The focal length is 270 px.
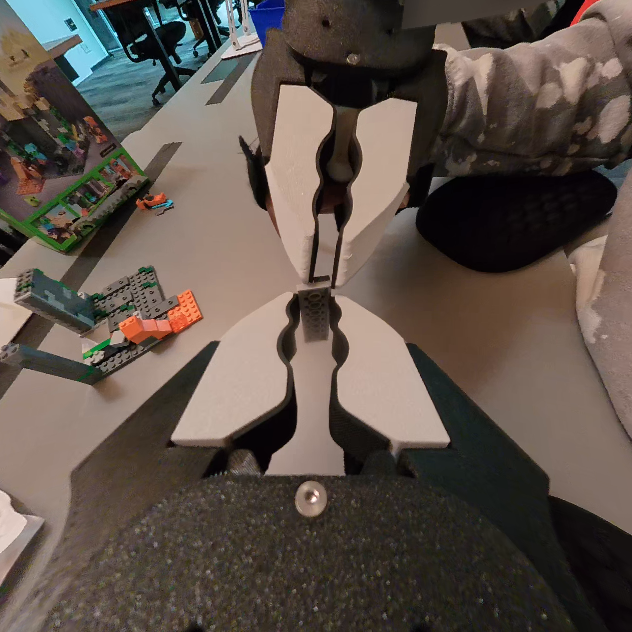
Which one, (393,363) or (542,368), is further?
(542,368)

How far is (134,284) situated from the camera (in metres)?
0.34

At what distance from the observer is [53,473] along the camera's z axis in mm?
231

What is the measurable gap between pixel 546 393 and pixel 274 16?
93.8 cm

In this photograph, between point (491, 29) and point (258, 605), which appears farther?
point (491, 29)

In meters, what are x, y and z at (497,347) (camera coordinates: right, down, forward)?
(0.147, 0.026, 0.214)

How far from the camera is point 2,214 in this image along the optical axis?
0.36m

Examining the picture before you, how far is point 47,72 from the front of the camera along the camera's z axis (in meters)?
0.35

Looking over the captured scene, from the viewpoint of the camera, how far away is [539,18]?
0.57 m

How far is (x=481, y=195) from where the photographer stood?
0.28 m

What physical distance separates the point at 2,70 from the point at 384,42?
1.575 ft

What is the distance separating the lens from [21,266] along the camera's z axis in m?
0.42

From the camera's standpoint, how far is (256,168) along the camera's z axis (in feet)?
0.45

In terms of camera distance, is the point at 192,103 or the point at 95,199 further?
the point at 192,103

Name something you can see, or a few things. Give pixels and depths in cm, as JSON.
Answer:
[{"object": "grey plate", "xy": [314, 318], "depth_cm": 13.5}, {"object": "box", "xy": [58, 164], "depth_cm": 37.7}, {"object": "table", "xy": [222, 239], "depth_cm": 35.6}]

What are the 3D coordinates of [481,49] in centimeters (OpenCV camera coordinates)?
(13.5, -21.7, 21.6)

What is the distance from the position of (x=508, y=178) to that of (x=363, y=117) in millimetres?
245

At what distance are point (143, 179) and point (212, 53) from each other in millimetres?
4064
